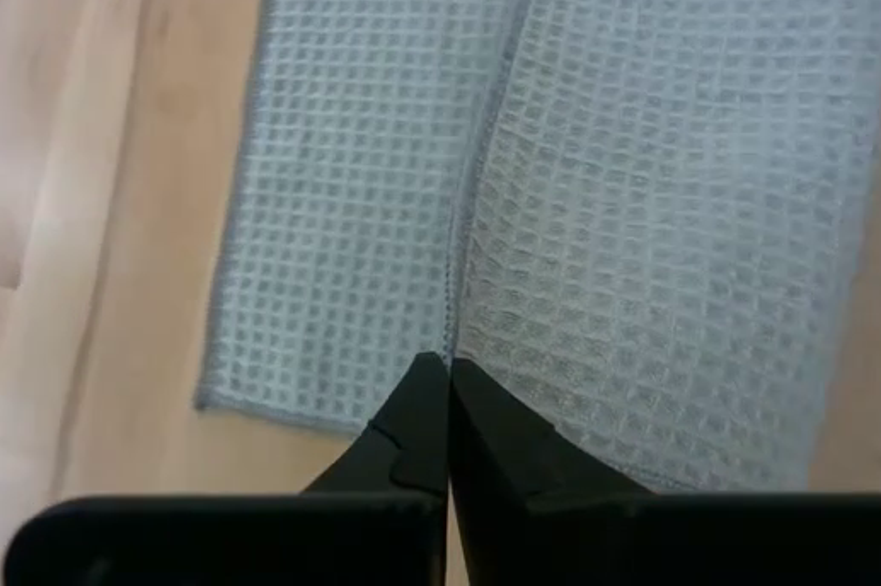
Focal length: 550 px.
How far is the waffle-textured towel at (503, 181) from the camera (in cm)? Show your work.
Actual size ≈ 21.9 cm
Edges: (245, 135), (857, 245)
Size in the image = √((857 − 245)² + (245 − 135)²) = 622 px
Depth = focal length × actual size / size in the image = 550 × 21.9 / 622 = 19.4 cm
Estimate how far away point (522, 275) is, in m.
0.189
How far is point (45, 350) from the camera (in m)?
0.233
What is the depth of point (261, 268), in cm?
21.5
